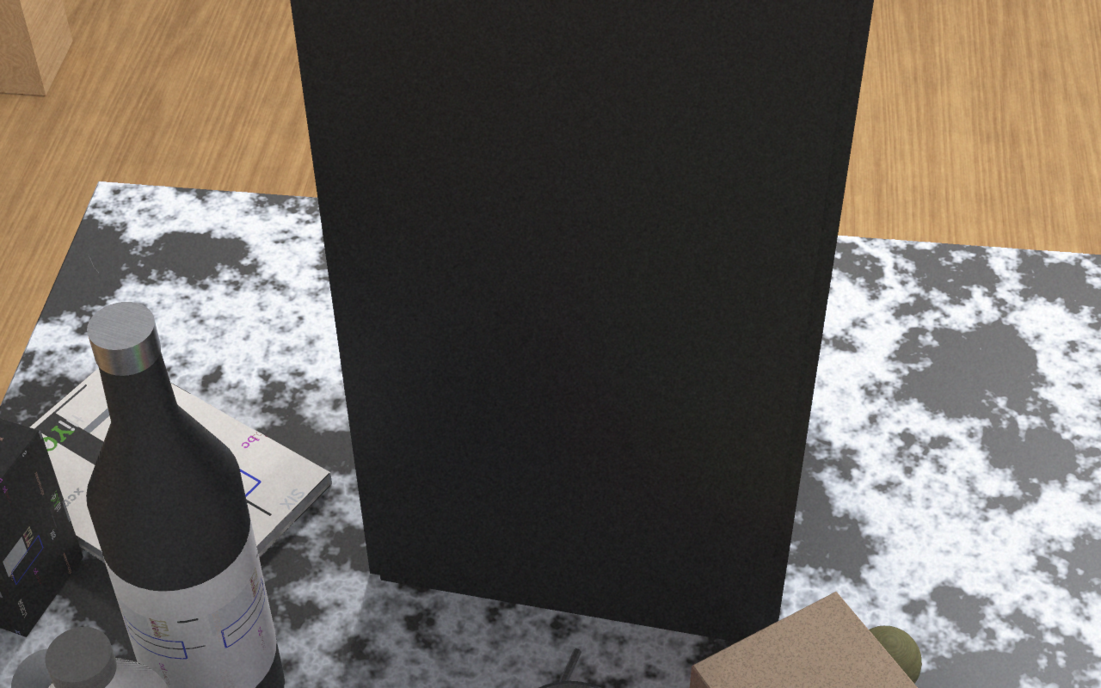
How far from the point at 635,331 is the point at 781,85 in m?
0.170

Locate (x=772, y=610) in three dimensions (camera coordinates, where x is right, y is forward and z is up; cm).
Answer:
(12.7, 100.2, -15.2)

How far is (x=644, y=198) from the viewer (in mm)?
791

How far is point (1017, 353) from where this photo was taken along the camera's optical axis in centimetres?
118.2

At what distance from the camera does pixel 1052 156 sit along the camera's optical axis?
2.503m

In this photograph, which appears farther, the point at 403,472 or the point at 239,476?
the point at 403,472

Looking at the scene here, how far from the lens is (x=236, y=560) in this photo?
2.905ft

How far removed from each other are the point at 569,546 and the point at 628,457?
0.301ft

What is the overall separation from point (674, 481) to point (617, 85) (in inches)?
10.31

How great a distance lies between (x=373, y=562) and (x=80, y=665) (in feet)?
0.899

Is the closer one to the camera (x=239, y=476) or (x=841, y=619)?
(x=239, y=476)

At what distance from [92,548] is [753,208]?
19.81 inches

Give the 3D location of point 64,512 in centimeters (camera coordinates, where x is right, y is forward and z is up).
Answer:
(-28.6, 103.4, -9.9)

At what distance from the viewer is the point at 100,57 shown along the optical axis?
267.7cm

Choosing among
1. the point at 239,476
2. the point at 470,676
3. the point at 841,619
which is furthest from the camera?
the point at 470,676

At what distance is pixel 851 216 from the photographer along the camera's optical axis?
2.421m

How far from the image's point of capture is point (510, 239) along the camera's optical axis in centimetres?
82.8

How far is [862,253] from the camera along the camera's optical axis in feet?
4.100

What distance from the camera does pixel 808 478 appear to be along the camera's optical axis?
1.110 m

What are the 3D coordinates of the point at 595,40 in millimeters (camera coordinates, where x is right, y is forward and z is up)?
(19, 733, 127)

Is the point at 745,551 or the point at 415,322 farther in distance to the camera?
the point at 745,551

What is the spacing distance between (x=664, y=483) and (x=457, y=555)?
0.501 ft

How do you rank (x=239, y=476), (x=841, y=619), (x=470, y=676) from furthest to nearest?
(x=470, y=676) > (x=841, y=619) > (x=239, y=476)
